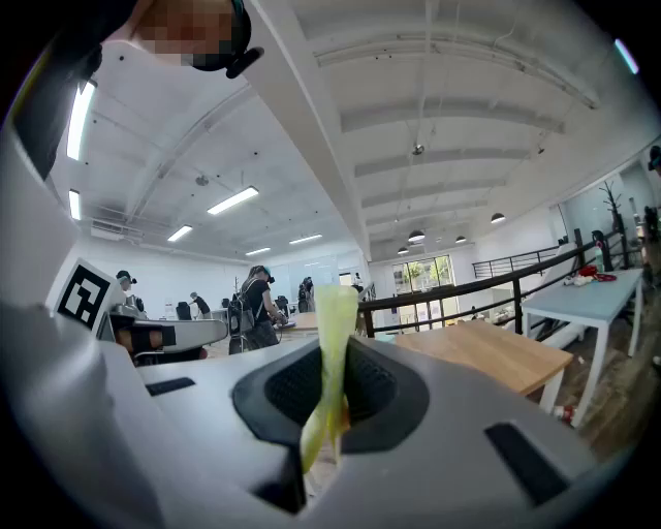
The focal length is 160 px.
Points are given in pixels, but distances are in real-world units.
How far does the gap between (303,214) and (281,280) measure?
8.357 feet

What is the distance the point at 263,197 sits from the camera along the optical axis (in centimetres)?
357.1

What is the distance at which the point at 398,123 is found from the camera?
2.05 metres

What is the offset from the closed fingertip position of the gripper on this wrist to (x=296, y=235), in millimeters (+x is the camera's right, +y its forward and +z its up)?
(-1469, 5532, 944)

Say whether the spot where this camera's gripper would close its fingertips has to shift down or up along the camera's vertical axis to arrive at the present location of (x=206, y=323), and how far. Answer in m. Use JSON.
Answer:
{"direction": "down", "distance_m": 0.022}

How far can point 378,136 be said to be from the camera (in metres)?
2.37

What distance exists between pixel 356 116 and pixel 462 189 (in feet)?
12.80

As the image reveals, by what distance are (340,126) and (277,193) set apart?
7.355 feet

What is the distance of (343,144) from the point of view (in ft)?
7.59

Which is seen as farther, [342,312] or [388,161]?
[388,161]

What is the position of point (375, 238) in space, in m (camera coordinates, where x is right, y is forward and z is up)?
(1.588, 6.249, 0.856)

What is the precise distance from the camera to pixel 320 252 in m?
5.91

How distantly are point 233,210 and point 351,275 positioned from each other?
4.33 metres

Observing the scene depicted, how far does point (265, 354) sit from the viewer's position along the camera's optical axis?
7.0 cm

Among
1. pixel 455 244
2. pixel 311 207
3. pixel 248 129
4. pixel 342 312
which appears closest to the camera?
pixel 342 312

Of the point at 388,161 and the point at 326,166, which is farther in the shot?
the point at 388,161

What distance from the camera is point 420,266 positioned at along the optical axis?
5439 millimetres

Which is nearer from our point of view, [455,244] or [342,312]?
[342,312]

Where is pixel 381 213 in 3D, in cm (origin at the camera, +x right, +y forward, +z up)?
(152.6, 507.3, 155.3)

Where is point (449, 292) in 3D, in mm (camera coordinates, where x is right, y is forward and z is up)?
(863, 1025, -260)

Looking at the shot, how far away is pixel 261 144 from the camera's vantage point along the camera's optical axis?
6.944ft

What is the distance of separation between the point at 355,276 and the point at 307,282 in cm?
212.6

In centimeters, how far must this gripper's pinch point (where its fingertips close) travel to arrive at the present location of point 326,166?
136.7

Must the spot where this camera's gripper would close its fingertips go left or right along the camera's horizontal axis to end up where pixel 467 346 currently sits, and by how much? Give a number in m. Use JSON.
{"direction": "right", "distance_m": 0.671}

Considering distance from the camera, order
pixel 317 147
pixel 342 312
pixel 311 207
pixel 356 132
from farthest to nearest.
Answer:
pixel 311 207 → pixel 356 132 → pixel 317 147 → pixel 342 312

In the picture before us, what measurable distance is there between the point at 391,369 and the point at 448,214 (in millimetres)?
6781

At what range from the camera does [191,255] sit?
12.730 ft
